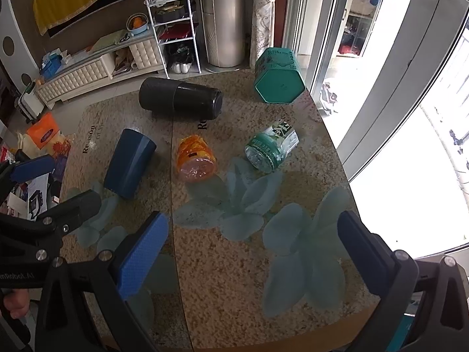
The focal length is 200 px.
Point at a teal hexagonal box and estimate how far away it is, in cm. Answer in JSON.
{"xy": [278, 83], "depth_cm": 39.9}
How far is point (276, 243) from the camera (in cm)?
29.9
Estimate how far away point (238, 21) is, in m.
1.338
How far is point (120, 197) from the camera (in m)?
0.326
